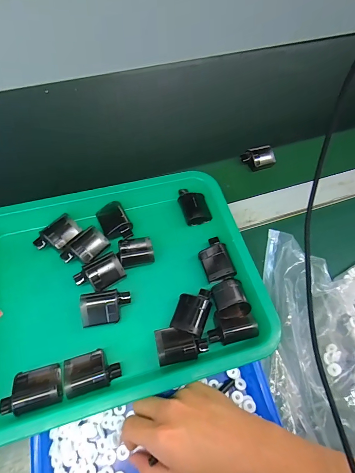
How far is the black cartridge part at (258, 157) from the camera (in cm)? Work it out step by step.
Edge pixels: (241, 162), (274, 153)
True size ≈ 5.9 cm
Size in the image = √((274 − 241)² + (162 − 153)²) = 34 px
Focal length ≈ 300 px
Distance from the camera = focal length × true size ÷ size in the image = 300 × 5.9 ÷ 34 = 52.1 cm
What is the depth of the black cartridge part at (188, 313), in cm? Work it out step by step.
Edge pixels: (202, 288), (186, 332)
True size ≈ 5.4 cm
Size in the image = √((202 − 186)² + (332 − 288)²) = 47 px
Distance from the camera = focal length × true size ÷ size in the image = 300 × 5.4 ÷ 47 = 34.5 cm
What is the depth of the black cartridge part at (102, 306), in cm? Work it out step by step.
Edge pixels: (80, 310), (131, 302)
True size ≈ 6.0 cm
Size in the image = √((131 − 80)² + (310 − 302)²) = 52 px
Distance from the camera = focal length × true size ÷ size in the image = 300 × 6.0 ÷ 52 = 34.6 cm
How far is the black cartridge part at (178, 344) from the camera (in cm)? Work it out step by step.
Edge pixels: (157, 350), (206, 339)
True size ≈ 5.5 cm
Size in the image = √((206 − 157)² + (350 − 339)²) = 50 px
Distance from the camera = focal length × true size ÷ size in the image = 300 × 5.5 ÷ 50 = 33.0 cm
